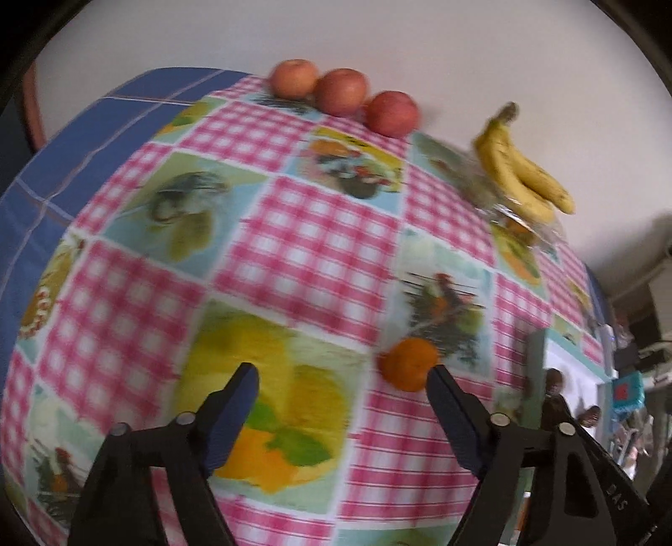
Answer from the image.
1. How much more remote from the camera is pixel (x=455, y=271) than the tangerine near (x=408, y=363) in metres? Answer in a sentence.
Pixel (x=455, y=271) is farther from the camera than the tangerine near (x=408, y=363) by 0.079 m.
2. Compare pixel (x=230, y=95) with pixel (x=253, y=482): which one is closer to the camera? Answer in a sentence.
For pixel (x=230, y=95) versus pixel (x=253, y=482), closer to the camera is pixel (x=253, y=482).
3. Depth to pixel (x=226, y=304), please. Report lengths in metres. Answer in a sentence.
The depth of pixel (x=226, y=304) is 0.156 m.
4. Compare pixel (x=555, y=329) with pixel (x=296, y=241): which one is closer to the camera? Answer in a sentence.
Comparing pixel (x=555, y=329) with pixel (x=296, y=241), the nearer to the camera is pixel (x=296, y=241).
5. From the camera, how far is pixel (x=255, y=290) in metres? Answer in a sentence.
The distance between the lens and pixel (x=255, y=290) is 0.166 m.
